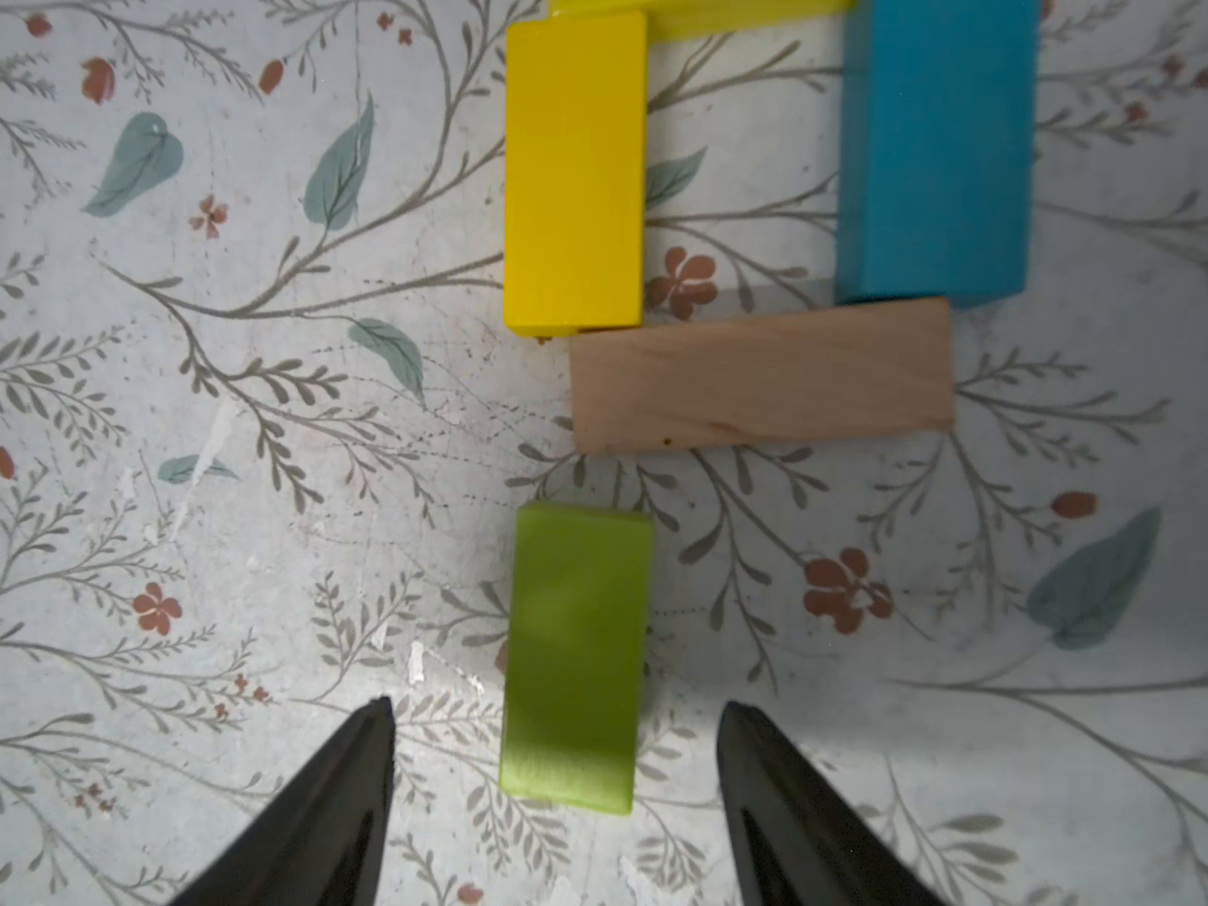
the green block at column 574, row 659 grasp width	3.0 cm
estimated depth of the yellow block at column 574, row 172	10.7 cm
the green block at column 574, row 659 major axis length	6.1 cm
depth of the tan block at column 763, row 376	10.3 cm
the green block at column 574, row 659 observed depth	11.0 cm
